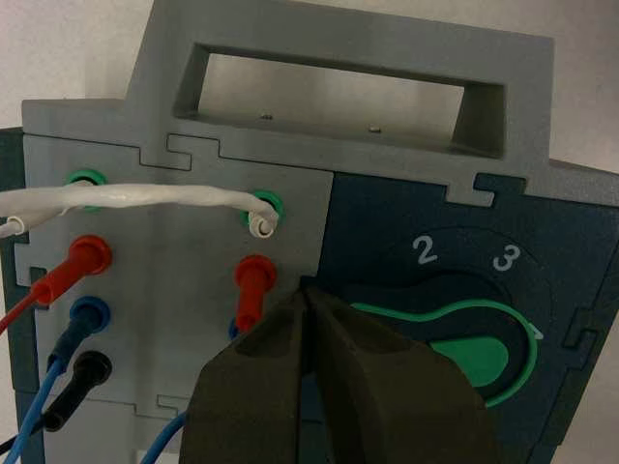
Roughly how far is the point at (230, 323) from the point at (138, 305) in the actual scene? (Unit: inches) 1.3 in
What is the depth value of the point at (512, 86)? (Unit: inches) 5.1 in
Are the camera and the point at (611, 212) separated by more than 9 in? no
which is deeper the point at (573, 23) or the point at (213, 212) the point at (573, 23)
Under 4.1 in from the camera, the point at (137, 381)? no
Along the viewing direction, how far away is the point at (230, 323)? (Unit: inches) 5.8 in
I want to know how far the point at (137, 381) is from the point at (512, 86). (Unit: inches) 6.4 in
